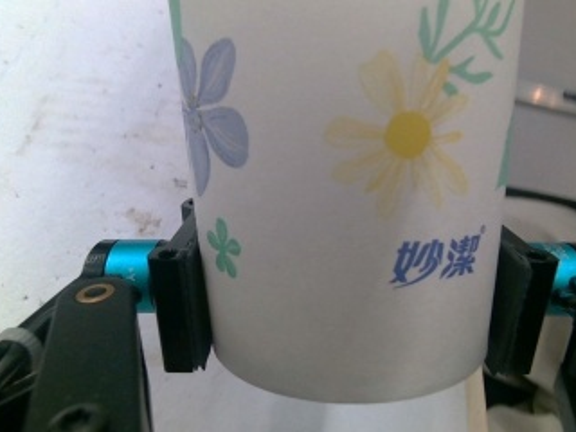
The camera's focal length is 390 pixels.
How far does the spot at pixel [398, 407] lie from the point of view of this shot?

about 17.9 cm

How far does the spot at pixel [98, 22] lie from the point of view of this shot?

about 29.4 cm

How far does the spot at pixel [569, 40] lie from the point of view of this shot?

about 132.1 cm

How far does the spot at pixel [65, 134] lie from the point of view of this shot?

about 24.2 cm

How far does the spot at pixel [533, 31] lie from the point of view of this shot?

about 133.5 cm

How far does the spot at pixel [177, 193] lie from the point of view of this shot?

about 22.6 cm

